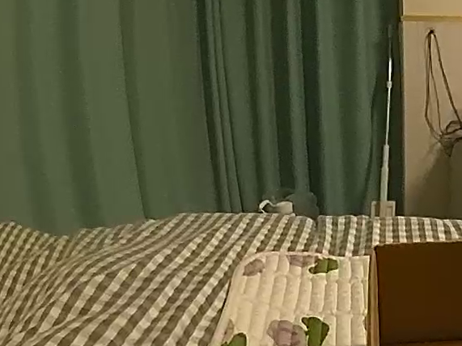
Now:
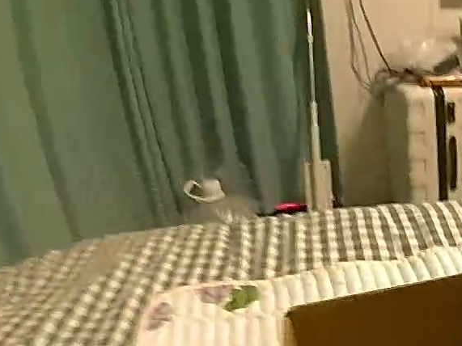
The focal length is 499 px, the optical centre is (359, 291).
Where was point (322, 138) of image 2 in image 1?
[391, 180]
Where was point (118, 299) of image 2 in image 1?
[219, 251]
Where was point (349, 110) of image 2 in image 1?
[418, 157]
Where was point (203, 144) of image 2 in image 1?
[278, 172]
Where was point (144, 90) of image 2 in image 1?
[228, 113]
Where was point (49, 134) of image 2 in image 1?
[139, 136]
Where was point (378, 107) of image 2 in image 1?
[446, 157]
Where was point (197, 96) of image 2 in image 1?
[277, 126]
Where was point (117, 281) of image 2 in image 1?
[217, 240]
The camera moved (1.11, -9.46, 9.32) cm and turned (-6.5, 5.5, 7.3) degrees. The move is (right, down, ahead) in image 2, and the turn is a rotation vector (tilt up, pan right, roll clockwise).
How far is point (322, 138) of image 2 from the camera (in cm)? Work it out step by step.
Same point in image 1: (391, 180)
Lens distortion: too large to triangulate
Estimated depth ~ 212.1 cm
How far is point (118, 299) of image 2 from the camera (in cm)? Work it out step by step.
Same point in image 1: (219, 251)
Lens distortion: too large to triangulate
Estimated depth ~ 45.9 cm
